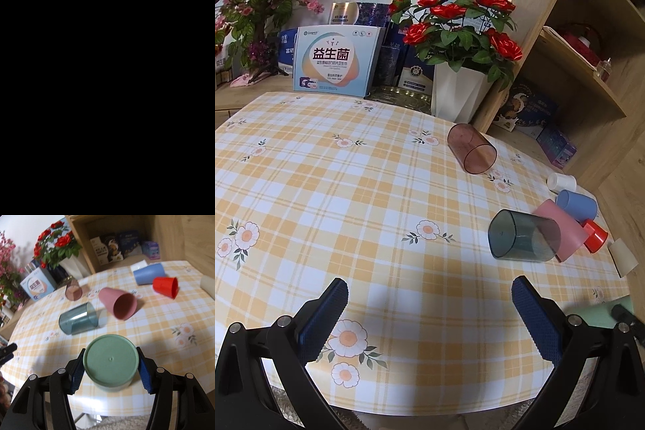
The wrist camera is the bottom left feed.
Input: depth of point x=64, y=262
Output: 18.1 in.
Input: I'd like the distance from the camera to point x=137, y=343.
Output: 8.5 in.
Input: Of the green cup seen at x=110, y=362 and point x=72, y=321, which one is farther from the camera?
Output: Point x=72, y=321.
Input: Measured from the camera, is the checked table seen at x=171, y=321 farther than point x=132, y=243? (yes/no)
Output: No.
Input: What depth does the camera see point x=135, y=302 at?
Output: 10.0 in.
Input: Tell me the distance from the camera to point x=43, y=280.
Output: 24.4 in.
